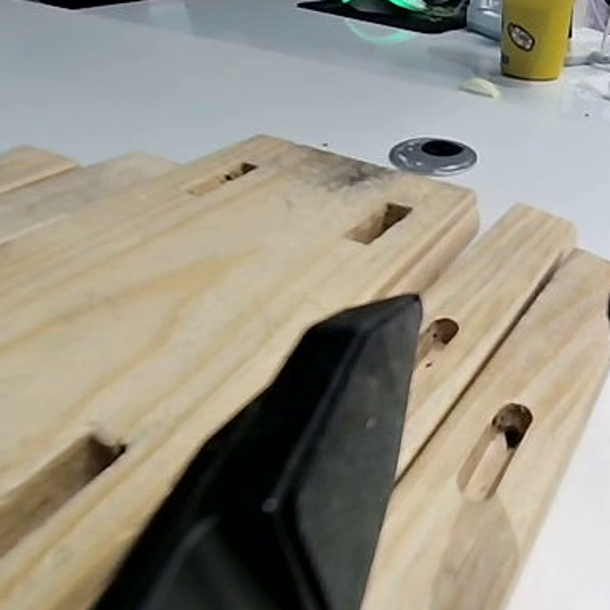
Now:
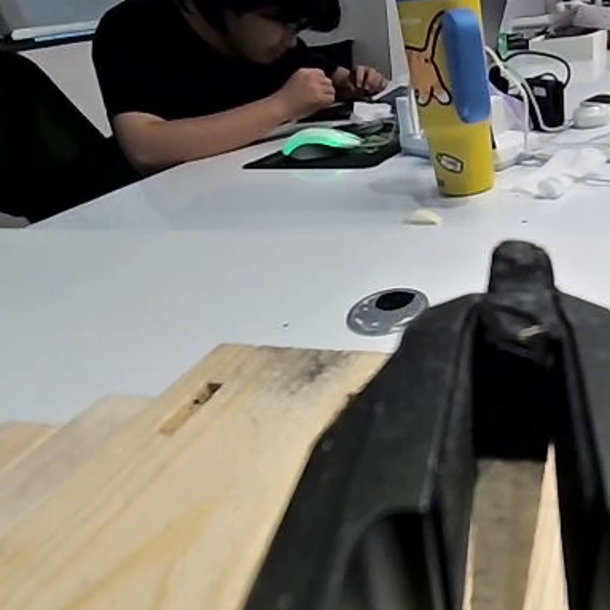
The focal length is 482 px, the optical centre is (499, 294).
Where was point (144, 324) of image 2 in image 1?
[178, 113]
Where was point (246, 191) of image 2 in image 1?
[296, 27]
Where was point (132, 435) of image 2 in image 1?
[158, 188]
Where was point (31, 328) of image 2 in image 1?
[61, 93]
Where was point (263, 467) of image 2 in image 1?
[292, 242]
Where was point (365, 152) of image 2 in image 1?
[428, 19]
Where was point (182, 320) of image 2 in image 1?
[218, 119]
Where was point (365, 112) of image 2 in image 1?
out of view
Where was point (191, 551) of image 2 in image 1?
[209, 293]
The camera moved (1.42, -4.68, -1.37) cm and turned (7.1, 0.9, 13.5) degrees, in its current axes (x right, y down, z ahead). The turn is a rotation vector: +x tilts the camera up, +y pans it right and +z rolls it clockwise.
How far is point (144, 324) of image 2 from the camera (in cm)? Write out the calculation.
Same point in image 1: (178, 113)
Lens distortion: small
Corrected for the turn = (178, 113) rotated by (-7.1, -0.9, -13.5) degrees = (150, 254)
Shift in y = 254 - 324 = -70 px
Pixels from centre = 254 - 294 = -40 px
Depth = (focal length * move down - pixels from centre * move ahead) / shift = (482 * (-4.68) - (-40) * (-1.37)) / (-70) = (-2255.76 - 54.8) / (-70) = -2310.56 / (-70) = 33.0 cm
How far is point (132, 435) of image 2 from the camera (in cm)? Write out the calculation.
Same point in image 1: (158, 188)
Lens distortion: small
Corrected for the turn = (158, 188) rotated by (-7.1, -0.9, -13.5) degrees = (141, 331)
Shift in y = 331 - 435 = -104 px
Pixels from centre = 331 - 294 = 37 px
Depth = (focal length * move down - pixels from centre * move ahead) / shift = (482 * (-4.68) - 37 * (-1.37)) / (-104) = (-2255.76 - (-50.69)) / (-104) = -2205.07 / (-104) = 21.2 cm
